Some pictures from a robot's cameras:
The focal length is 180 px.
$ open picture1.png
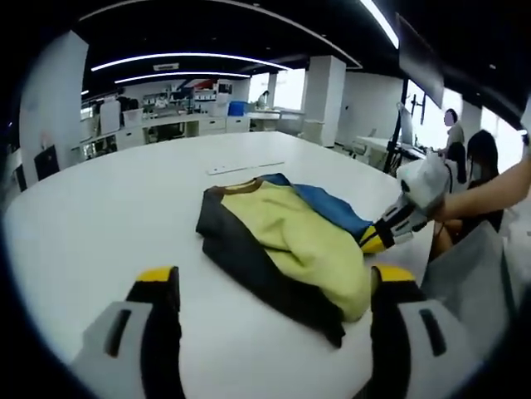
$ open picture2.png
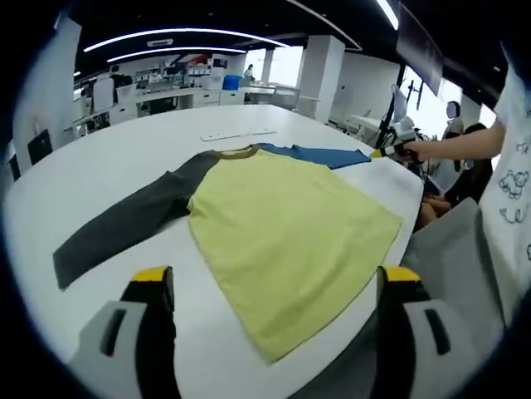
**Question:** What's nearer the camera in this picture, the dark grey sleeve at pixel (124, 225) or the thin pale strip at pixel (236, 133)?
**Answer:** the dark grey sleeve

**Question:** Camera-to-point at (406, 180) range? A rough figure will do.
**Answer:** 54 centimetres

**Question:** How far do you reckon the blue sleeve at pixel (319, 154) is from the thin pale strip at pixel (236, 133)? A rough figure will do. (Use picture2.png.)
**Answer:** 30 centimetres

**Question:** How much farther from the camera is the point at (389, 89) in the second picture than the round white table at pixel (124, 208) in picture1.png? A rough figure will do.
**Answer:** 307 centimetres

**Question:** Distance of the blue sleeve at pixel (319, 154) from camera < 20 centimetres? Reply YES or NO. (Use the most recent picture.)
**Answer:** NO

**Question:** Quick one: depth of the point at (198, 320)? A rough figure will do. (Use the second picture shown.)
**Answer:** 14 centimetres

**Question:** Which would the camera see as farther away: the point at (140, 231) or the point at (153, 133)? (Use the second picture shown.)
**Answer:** the point at (153, 133)

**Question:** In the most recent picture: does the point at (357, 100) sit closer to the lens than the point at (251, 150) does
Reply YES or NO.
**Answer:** NO

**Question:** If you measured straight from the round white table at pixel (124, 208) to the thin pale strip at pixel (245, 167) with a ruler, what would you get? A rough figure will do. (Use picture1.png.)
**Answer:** 40 centimetres

